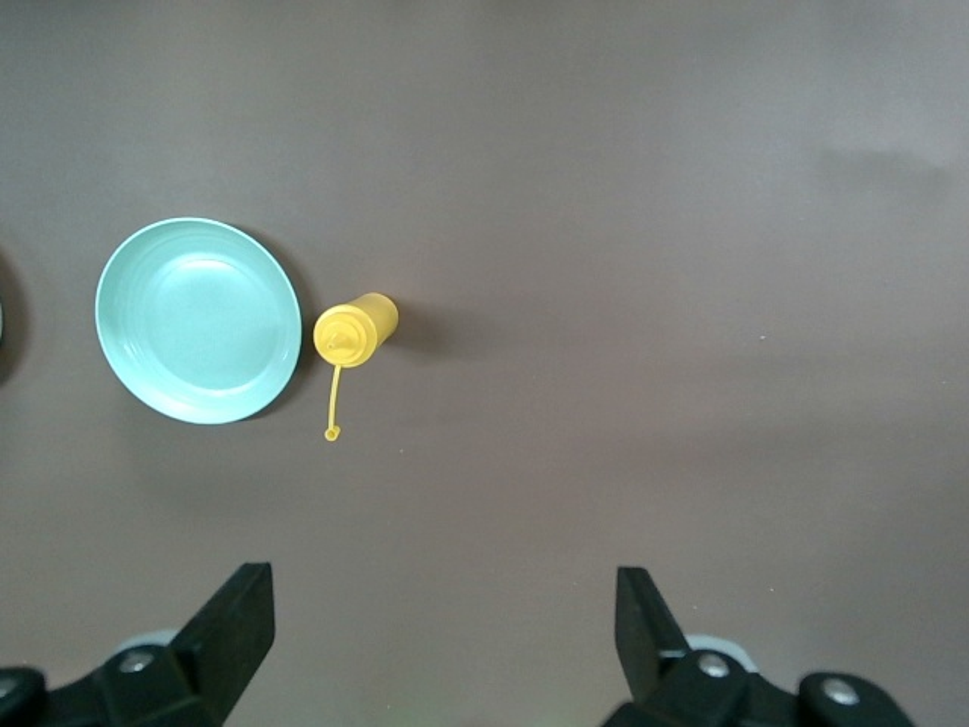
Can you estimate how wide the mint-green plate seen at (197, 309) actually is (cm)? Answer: 19.7 centimeters.
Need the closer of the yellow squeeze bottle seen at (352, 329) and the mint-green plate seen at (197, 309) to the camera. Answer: The yellow squeeze bottle.
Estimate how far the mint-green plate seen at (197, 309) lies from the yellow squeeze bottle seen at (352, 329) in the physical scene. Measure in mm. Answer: 239 millimeters.
